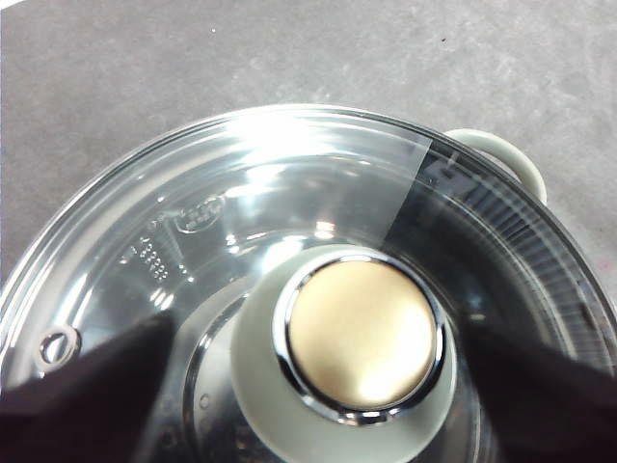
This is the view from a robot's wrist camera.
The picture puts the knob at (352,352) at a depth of 0.11 m.
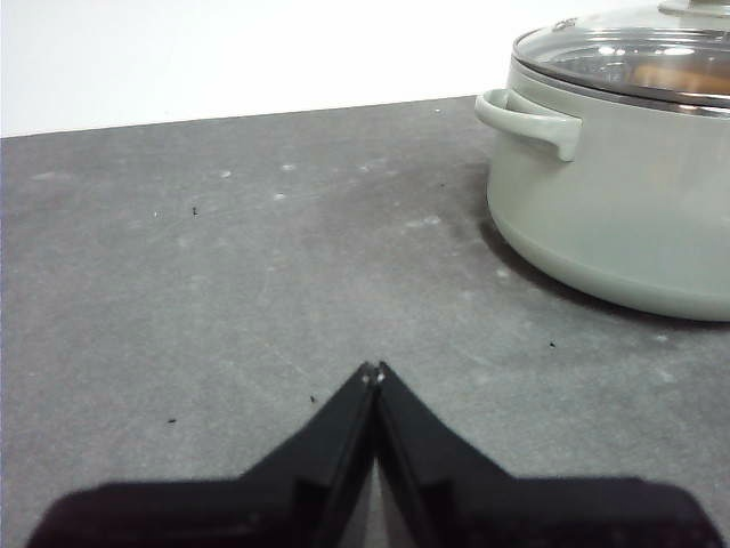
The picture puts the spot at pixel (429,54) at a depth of 0.74 m.
